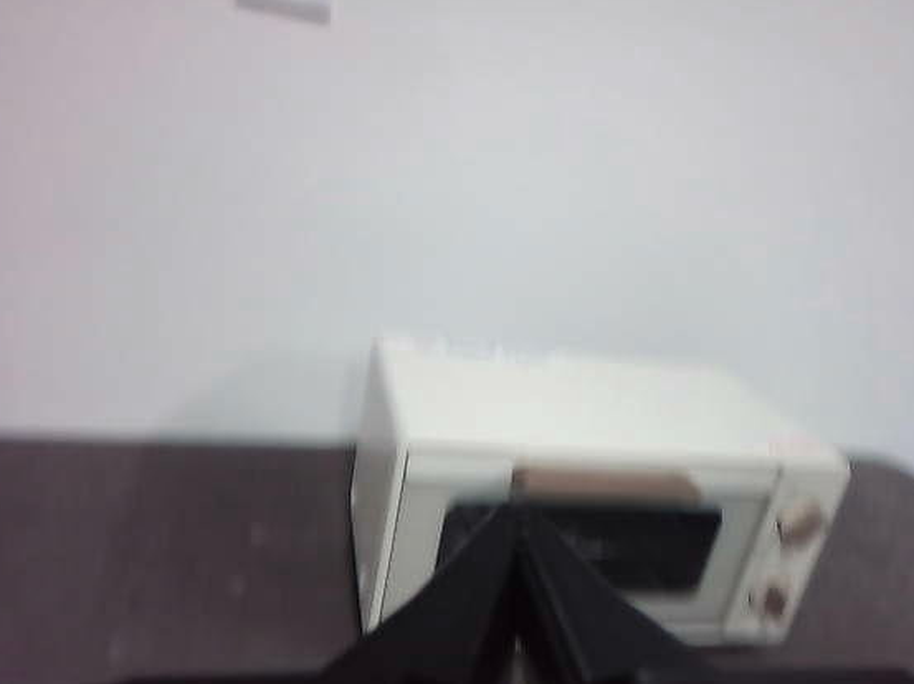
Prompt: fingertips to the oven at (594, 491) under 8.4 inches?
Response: No.

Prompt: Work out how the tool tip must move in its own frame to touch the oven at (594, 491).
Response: Right 2.1 inches, then down 7.4 inches, then forward 14.1 inches.

